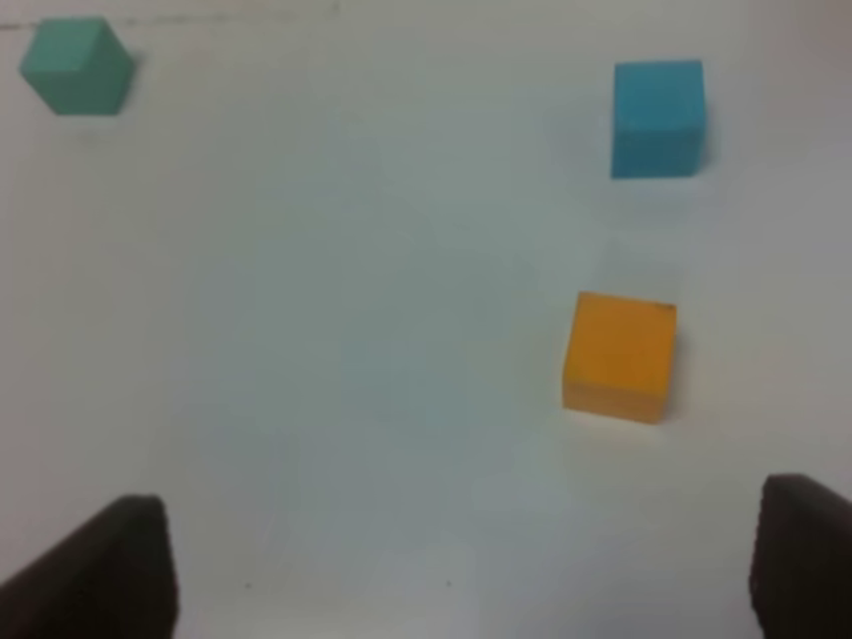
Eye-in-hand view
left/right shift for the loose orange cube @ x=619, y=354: right: 7 centimeters
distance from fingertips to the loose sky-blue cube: 29 centimeters
